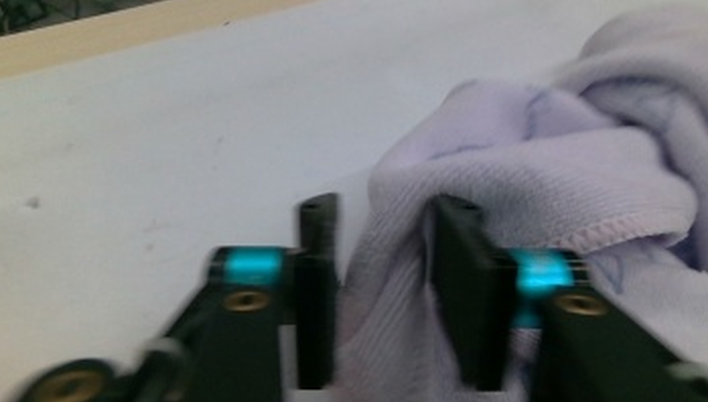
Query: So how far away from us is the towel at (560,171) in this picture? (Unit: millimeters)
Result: About 122 millimeters
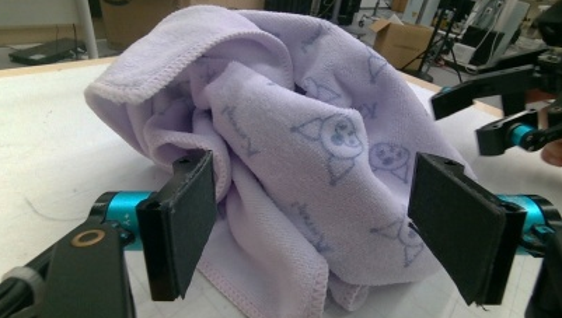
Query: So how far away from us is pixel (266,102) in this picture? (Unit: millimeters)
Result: About 135 millimeters
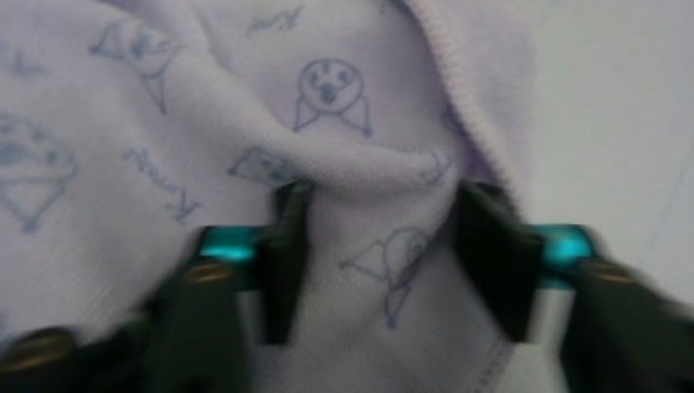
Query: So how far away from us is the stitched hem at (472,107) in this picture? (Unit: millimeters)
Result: About 124 millimeters
